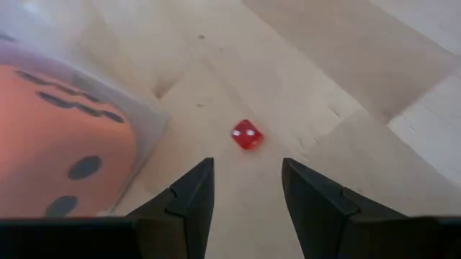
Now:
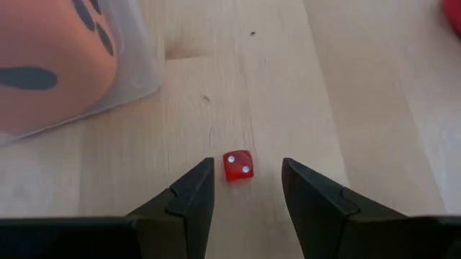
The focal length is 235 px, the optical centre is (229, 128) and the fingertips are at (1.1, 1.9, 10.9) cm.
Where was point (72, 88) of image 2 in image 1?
[114, 157]
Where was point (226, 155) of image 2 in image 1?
[232, 132]
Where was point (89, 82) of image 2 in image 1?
[120, 146]
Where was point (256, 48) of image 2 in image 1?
[210, 45]
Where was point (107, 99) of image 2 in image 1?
[141, 151]
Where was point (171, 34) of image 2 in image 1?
[152, 83]
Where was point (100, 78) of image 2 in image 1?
[126, 141]
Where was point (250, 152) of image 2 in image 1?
[249, 120]
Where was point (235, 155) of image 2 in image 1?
[239, 128]
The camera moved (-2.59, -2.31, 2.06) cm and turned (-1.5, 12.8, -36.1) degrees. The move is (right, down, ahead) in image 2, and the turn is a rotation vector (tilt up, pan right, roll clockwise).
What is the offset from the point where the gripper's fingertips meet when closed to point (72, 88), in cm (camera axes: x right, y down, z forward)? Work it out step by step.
Same point in image 1: (114, 157)
Lens distortion: small
Without the rotation = (114, 157) rotated by (1.5, -12.8, 36.1) degrees = (51, 53)
Disparity in y = 53 − 88 = -35 px
Pixels from centre = 53 − 128 = -75 px
Depth = (focal length × move down − pixels from centre × move ahead) / disparity = (235 × (-2.31) − (-75) × 2.06) / (-35) = (-542.85 − (-154.5)) / (-35) = -388.35 / (-35) = 11.1 cm
Right of the camera = (x − centre x) × depth / focal length = (72 − 229) × 11.1 / 235 = -7.4 cm
Down from the camera = (y − centre y) × depth / focal length = (88 − 128) × 11.1 / 235 = -1.9 cm
Offset = (right, down, depth) − fingertips = (-7.4, -1.9, 11.1) − (1.1, 1.9, 10.9) = (-8.5, -3.8, 0.2) cm
Between the fingers? no
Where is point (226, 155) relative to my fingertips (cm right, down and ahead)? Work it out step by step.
Same point in image 1: (232, 132)
Lens distortion: small
Without the rotation = (232, 132) rotated by (1.5, -12.8, 36.1) degrees = (181, 111)
Disparity in x = 181 − 226 = -45 px
Pixels from centre = 181 − 229 = -48 px
Depth = (focal length × move right − pixels from centre × move ahead) / disparity = (235 × (-2.59) − (-48) × 2.06) / (-45) = (-608.65 − (-98.88)) / (-45) = -509.77 / (-45) = 11.3 cm
Right of the camera = (x − centre x) × depth / focal length = (226 − 229) × 11.3 / 235 = -0.1 cm
Down from the camera = (y − centre y) × depth / focal length = (155 − 128) × 11.3 / 235 = 1.3 cm
Offset = (right, down, depth) − fingertips = (-0.1, 1.3, 11.3) − (1.1, 1.9, 10.9) = (-1.2, -0.6, 0.4) cm
Between the fingers? maybe
